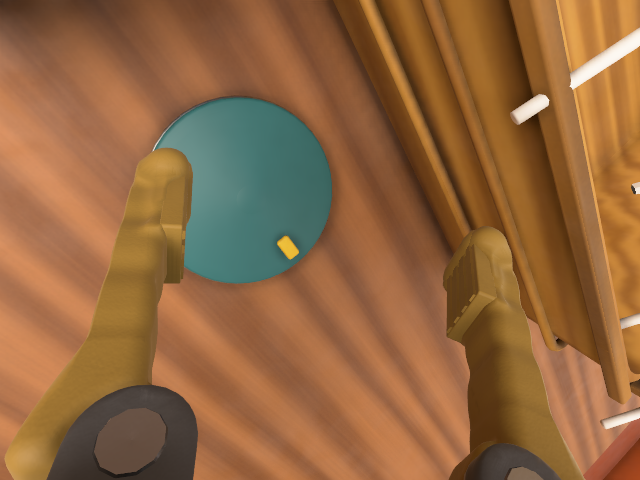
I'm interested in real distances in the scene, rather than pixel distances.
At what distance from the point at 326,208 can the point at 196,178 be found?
3.80 inches

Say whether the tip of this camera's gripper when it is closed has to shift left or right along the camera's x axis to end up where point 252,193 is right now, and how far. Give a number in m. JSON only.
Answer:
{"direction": "left", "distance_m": 0.049}

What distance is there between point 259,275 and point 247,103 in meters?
0.120

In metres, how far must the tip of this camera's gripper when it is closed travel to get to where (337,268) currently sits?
0.175

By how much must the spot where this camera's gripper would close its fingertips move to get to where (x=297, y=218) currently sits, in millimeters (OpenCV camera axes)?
(-20, -8, 125)

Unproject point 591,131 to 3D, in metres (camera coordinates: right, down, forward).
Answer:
(0.280, -0.112, 0.365)

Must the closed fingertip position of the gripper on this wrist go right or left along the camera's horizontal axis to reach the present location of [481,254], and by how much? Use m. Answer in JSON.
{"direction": "right", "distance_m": 0.052}

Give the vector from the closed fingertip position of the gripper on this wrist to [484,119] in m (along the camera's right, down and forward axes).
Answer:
(0.081, -0.054, 0.047)

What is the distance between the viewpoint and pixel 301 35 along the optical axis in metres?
0.242

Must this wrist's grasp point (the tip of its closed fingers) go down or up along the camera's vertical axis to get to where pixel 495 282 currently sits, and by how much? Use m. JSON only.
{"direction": "down", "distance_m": 0.021}

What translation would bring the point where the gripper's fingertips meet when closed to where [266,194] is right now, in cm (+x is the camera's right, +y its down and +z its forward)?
(-4.0, -2.4, 10.7)

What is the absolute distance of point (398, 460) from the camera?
0.418m

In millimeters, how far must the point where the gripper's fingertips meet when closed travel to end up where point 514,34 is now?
102

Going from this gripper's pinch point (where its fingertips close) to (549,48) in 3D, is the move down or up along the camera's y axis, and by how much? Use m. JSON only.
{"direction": "up", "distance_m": 0.058}

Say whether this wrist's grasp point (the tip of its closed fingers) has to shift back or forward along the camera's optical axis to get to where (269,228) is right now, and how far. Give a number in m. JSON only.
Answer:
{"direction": "forward", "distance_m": 0.116}

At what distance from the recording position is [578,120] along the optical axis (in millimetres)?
137

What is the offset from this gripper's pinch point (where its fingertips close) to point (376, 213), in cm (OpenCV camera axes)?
(4.6, -1.5, 17.2)

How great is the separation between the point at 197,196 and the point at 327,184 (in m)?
0.094

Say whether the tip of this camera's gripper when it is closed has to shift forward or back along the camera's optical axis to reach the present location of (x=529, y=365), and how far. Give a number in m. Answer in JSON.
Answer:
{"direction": "back", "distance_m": 0.049}

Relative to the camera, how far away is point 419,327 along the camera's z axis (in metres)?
0.369
